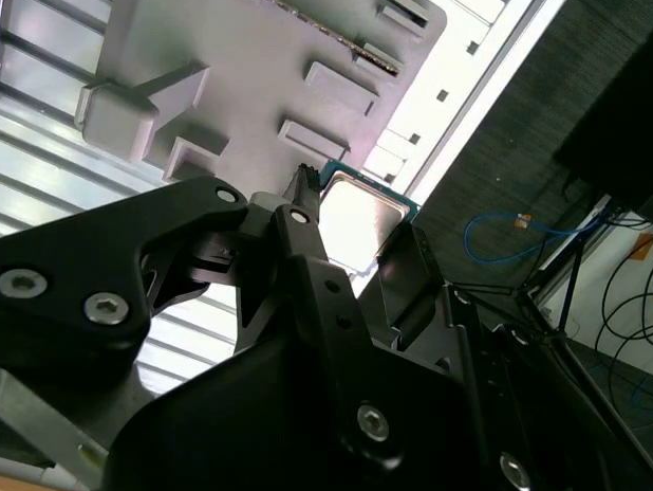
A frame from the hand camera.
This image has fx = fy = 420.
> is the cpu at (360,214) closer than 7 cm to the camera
No.
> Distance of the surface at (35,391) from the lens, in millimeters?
61 mm.
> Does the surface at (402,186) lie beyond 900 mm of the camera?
No.
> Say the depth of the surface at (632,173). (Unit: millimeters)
983 mm.
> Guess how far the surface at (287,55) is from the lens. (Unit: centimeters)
31.1 cm.
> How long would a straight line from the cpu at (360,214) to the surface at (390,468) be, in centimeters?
9.9 cm.
